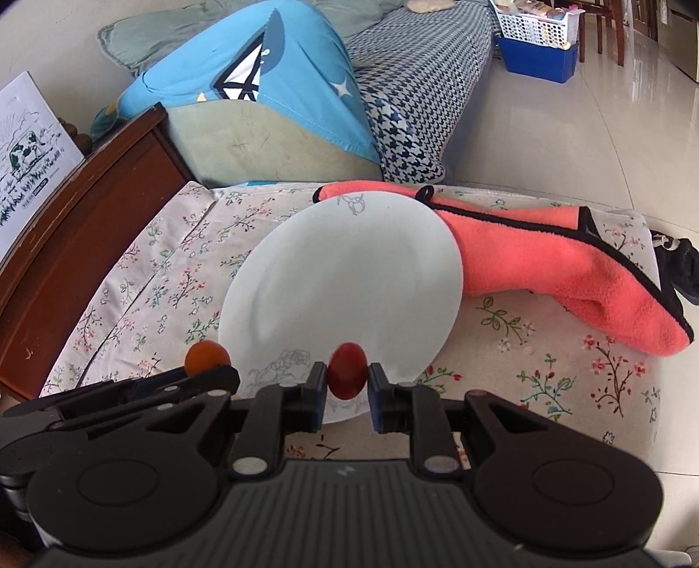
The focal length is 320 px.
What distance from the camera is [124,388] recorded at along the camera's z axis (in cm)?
16.9

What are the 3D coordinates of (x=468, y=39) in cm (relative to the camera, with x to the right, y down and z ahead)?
(40.8, -83.8, 76.7)

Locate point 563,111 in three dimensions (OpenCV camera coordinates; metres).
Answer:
(0.855, -0.714, 0.904)

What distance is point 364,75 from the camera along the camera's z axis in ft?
1.445

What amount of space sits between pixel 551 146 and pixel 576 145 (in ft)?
0.317

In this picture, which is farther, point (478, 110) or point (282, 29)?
point (478, 110)

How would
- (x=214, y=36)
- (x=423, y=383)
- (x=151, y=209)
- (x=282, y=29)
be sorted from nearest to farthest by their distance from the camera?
(x=423, y=383) < (x=282, y=29) < (x=214, y=36) < (x=151, y=209)

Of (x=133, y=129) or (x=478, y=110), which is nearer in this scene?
(x=133, y=129)

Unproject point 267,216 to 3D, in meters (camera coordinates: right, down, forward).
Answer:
(-0.096, -0.096, 0.388)

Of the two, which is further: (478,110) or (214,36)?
(478,110)

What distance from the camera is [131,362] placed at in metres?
0.302

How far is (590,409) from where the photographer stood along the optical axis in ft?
0.496

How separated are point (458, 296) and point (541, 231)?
72 millimetres

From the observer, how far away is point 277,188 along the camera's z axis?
41.2cm

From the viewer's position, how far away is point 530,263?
7.34 inches

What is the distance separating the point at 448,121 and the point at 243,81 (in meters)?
0.499

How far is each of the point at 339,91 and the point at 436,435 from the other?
34.3cm

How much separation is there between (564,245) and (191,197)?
1.567 feet

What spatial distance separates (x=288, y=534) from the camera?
0.039 m

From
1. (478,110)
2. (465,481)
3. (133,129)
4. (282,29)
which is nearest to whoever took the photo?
(465,481)

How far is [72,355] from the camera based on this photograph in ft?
1.038

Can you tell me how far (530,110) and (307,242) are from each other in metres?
1.198

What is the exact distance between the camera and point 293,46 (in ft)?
0.842
